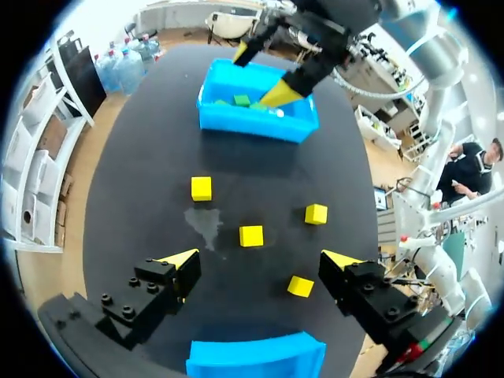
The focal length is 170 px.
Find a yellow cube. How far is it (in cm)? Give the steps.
Position in the image: (250, 234)
Edge pixels: (240, 237), (262, 235)
Size in pixels = sqrt((262 - 240)^2 + (237 - 235)^2) = 22 px
Actual size ≈ 3.3 cm
Depth = focal length * actual size / size in pixels = 170 * 3.3 / 22 = 25.5 cm
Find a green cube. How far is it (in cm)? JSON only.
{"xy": [242, 100], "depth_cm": 29.7}
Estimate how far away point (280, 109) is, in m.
0.372
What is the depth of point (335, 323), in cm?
26.0
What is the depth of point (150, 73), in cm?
29.8
